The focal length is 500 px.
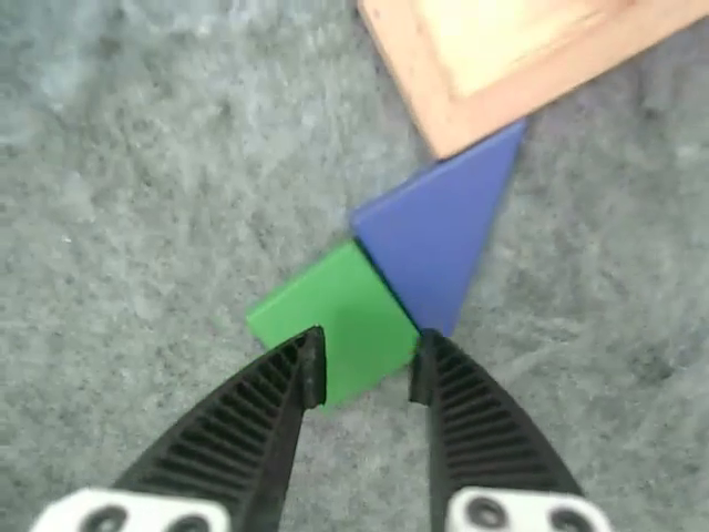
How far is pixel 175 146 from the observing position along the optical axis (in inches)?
4.97

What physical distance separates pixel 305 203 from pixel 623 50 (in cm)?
8.3

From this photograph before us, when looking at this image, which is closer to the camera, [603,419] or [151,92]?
[151,92]

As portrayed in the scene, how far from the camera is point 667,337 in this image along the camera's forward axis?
0.492 feet

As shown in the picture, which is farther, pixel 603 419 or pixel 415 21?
pixel 603 419

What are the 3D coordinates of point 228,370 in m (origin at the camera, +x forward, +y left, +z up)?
(0.145, 0.035, -0.032)

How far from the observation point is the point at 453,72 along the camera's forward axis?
0.12m

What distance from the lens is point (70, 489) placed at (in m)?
0.15

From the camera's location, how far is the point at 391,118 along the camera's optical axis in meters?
0.13

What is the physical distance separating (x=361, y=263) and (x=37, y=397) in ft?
0.33

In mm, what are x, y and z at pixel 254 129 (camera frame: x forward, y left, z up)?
(126, 24, 33)

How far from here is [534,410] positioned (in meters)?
0.15

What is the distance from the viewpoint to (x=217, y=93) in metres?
0.12

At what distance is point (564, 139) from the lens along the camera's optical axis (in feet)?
0.43

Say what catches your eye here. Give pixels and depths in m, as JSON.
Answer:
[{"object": "dark blue triangle", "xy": [438, 237], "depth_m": 0.127}, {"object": "green square", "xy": [334, 321], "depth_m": 0.133}]

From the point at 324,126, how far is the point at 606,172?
7.6 cm

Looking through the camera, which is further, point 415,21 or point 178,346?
point 178,346

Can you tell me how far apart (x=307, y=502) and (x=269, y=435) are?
0.268 feet
